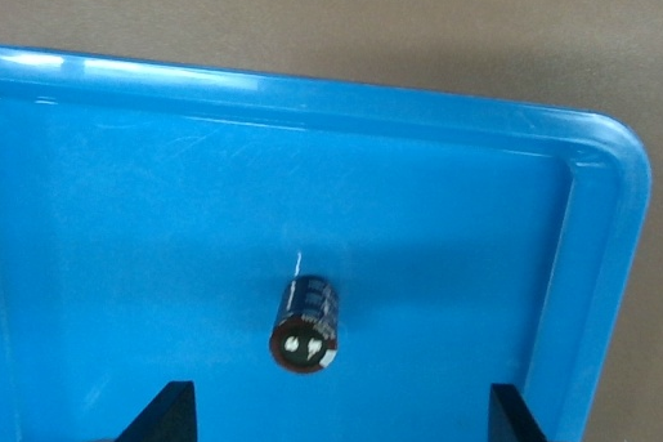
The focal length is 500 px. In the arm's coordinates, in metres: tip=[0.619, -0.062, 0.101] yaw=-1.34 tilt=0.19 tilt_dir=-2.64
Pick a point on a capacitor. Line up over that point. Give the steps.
Capacitor: pixel (305, 325)
Spot straight below the gripper: (343, 287)
Offset right in the picture ~ -0.016 m
Offset up in the picture ~ 0.003 m
Picture right, in the arm's axes = (cos(yaw), sin(yaw)) = (cos(-1.34), sin(-1.34)) = (0.229, -0.973)
Picture up, in the arm's axes = (-sin(yaw), cos(yaw)) = (0.973, 0.229)
Move = offset right * picture right + offset up * picture up = -0.016 * (0.229, -0.973) + 0.003 * (0.973, 0.229) = (-0.001, 0.016) m
Goal = tip + move = (0.619, -0.062) + (-0.001, 0.016) = (0.618, -0.046) m
Length of the move = sqrt((-0.001)**2 + 0.016**2) = 0.016 m
Lined up to begin with (within 0.02 m)? 0.016 < 0.02, so yes
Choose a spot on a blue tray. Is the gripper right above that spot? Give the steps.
Blue tray: pixel (446, 232)
Spot straight below the gripper: (343, 287)
Offset right in the picture ~ 0.054 m
Offset up in the picture ~ 0.028 m
Picture right, in the arm's axes = (cos(yaw), sin(yaw)) = (cos(-1.34), sin(-1.34)) = (0.229, -0.973)
Picture up, in the arm's axes = (-sin(yaw), cos(yaw)) = (0.973, 0.229)
Move = offset right * picture right + offset up * picture up = 0.054 * (0.229, -0.973) + 0.028 * (0.973, 0.229) = (0.040, -0.046) m
Goal = tip + move = (0.619, -0.062) + (0.040, -0.046) = (0.659, -0.108) m
Length of the move = sqrt(0.040**2 + (-0.046)**2) = 0.061 m
Lined up (within 0.02 m)? 0.061 >= 0.02, so no
